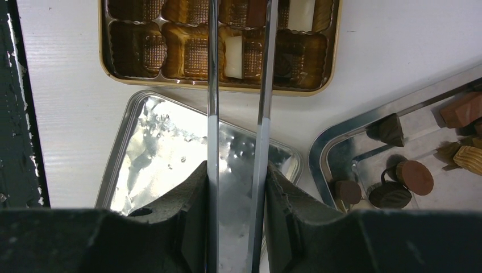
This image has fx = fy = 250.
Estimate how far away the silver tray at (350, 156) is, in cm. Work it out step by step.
Physical span: about 14.5 cm
Edges: (316, 139), (463, 137)
Span in the image = sqrt((463 - 316)^2 + (139 - 137)^2) = 147 px
Distance from the camera = focal length * physical span / span in the image = 250 * 14.5 / 147 = 24.7 cm
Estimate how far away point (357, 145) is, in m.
0.245
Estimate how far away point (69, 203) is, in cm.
27.3
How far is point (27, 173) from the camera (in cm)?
26.9
